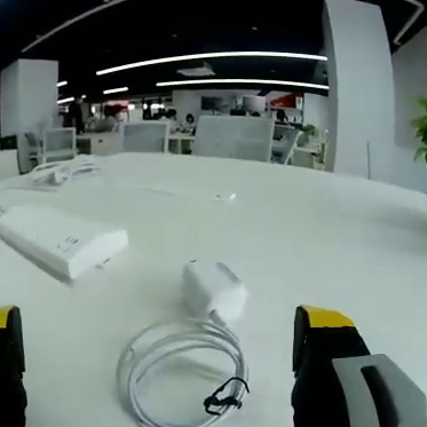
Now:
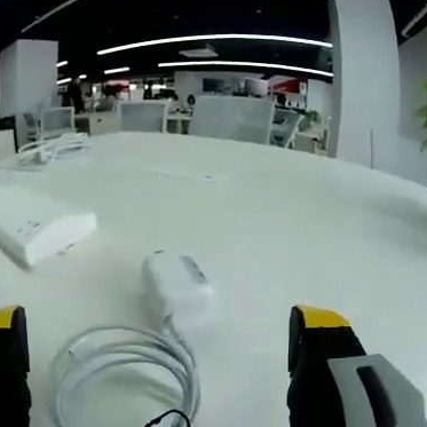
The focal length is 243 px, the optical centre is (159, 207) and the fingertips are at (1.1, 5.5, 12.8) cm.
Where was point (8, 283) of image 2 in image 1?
[48, 295]
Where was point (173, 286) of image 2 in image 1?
[214, 286]
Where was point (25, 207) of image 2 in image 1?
[56, 225]
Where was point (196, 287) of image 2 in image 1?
[232, 286]
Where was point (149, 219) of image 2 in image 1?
[173, 235]
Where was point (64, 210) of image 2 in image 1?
[96, 227]
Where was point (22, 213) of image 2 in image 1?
[56, 231]
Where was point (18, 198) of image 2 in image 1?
[48, 217]
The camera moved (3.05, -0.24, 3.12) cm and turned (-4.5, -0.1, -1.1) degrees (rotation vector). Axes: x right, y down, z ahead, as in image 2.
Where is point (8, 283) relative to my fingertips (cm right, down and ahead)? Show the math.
In image 1: (48, 295)
Lens distortion: too large to triangulate
Depth by eye ≈ 17.4 cm
Right of the camera ≈ -13.1 cm
Down from the camera ≈ 6.6 cm
From the fingertips = (right, down, depth) - fingertips = (-13.1, 6.6, 17.4) - (1.1, 5.5, 12.8) = (-14.2, 1.1, 4.6) cm
Is that point where the fingertips would close? no
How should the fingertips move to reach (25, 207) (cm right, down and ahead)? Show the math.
In image 1: (56, 225)
Lens distortion: too large to triangulate
Depth by eye ≈ 25.1 cm
Right of the camera ≈ -15.5 cm
Down from the camera ≈ 0.0 cm
From the fingertips = (right, down, depth) - fingertips = (-15.5, 0.0, 25.1) - (1.1, 5.5, 12.8) = (-16.6, -5.5, 12.3) cm
Is that point where the fingertips would close? no
